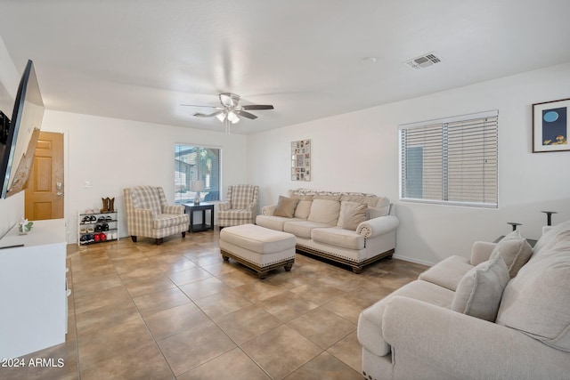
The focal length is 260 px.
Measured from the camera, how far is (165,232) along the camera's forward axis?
186 inches

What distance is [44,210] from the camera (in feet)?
15.0

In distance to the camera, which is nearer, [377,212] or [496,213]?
[496,213]

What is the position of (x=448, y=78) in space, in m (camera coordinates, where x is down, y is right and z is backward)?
(-1.32, 1.93, -3.06)

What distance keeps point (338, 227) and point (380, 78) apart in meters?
2.22

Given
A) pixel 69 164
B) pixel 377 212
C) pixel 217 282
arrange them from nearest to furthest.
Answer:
pixel 217 282
pixel 377 212
pixel 69 164

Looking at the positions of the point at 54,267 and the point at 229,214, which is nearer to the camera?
the point at 54,267

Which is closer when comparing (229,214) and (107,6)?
(107,6)

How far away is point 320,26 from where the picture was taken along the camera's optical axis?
2.01 meters

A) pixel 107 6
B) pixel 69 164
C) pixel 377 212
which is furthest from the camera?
pixel 69 164

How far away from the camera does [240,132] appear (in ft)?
21.7

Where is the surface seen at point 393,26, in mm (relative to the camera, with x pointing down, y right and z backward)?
(-1272, 840, -2012)

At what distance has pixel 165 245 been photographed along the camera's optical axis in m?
4.71

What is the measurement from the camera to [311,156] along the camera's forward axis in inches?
211

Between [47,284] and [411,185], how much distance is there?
14.2 feet

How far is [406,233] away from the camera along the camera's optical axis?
3.96m

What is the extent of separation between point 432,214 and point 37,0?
14.8 feet

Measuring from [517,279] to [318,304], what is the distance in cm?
168

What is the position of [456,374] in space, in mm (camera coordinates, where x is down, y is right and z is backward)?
(785, 730, -1103)

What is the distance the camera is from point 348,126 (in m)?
4.66

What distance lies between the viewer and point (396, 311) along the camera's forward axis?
4.31 feet

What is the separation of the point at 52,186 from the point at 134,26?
4164mm

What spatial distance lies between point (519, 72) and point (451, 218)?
1.85 metres
